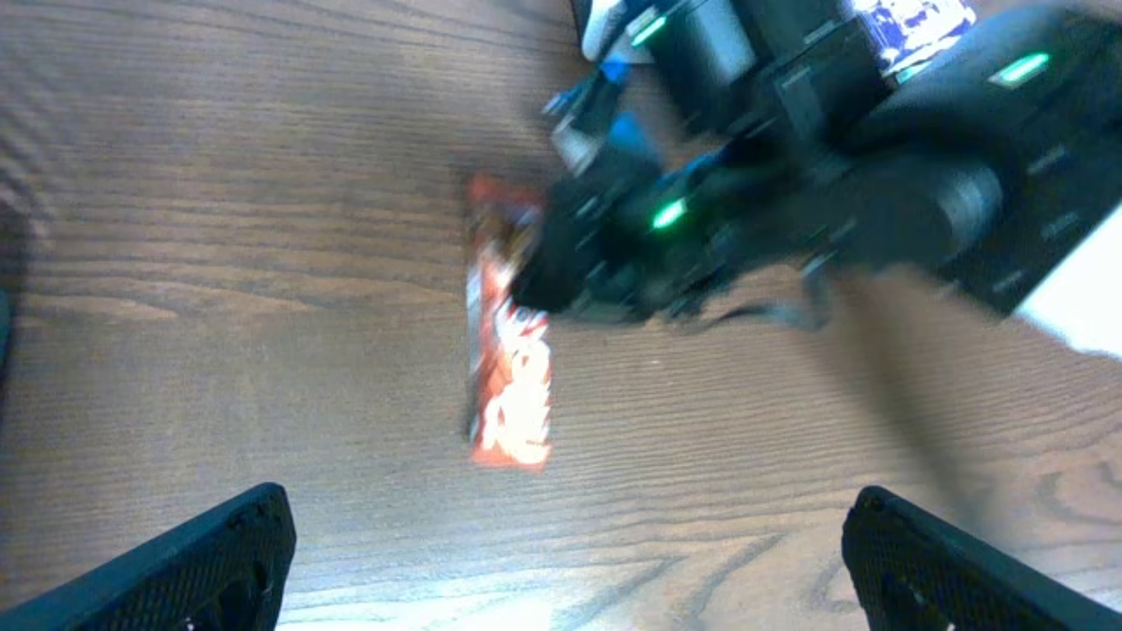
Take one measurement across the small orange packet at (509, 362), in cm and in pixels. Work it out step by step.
Actual size ~ 19.1 cm
Edge pixels: (505, 184), (512, 466)
Size in the image = sqrt((512 - 505)**2 + (466 - 184)**2) = 282 px
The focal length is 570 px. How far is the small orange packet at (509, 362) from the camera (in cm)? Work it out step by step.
Depth = focal length * actual size / size in the image = 570 * 19.1 / 282 = 38.6 cm
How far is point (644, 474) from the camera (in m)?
0.375
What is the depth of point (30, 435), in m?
0.293
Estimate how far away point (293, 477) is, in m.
0.320
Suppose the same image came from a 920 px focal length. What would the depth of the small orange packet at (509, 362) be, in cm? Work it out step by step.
Depth = focal length * actual size / size in the image = 920 * 19.1 / 282 = 62.3 cm
